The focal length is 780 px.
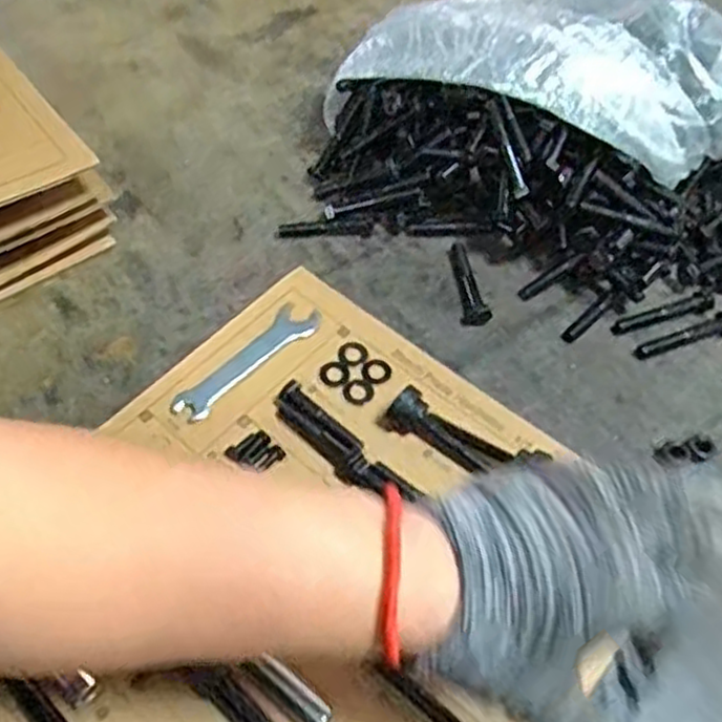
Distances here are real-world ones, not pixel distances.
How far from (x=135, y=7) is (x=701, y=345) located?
23.69 inches

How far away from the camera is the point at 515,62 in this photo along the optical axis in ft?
1.75

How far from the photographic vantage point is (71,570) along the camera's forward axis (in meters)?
0.27

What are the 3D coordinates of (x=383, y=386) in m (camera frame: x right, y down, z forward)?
(0.014, 0.016, 0.503)

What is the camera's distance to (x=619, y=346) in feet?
1.76

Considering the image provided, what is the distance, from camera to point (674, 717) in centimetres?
39.4

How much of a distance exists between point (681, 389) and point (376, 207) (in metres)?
0.25

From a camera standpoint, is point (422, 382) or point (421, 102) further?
point (421, 102)

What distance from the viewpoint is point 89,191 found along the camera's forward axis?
20.27 inches

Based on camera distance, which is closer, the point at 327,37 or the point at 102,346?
the point at 102,346

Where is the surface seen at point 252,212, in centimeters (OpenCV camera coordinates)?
(-8.4, -11.4, 59.3)

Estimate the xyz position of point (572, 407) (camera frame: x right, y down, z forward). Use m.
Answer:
(0.135, 0.030, 0.509)

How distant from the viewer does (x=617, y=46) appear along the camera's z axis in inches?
21.13

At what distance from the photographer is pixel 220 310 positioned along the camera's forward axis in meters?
0.54

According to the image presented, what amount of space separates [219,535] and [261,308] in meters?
0.28

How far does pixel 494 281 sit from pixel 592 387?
0.339ft

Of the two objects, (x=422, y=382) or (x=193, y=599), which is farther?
(x=422, y=382)

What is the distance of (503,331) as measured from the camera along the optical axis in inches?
21.24

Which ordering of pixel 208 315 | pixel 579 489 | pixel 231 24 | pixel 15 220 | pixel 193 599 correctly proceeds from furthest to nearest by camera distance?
pixel 231 24
pixel 208 315
pixel 15 220
pixel 579 489
pixel 193 599

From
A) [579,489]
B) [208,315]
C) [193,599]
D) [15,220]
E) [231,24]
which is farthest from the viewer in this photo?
[231,24]

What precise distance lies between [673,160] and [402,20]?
22.2cm

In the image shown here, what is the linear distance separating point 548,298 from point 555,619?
1.015 ft

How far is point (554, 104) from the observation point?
526 mm
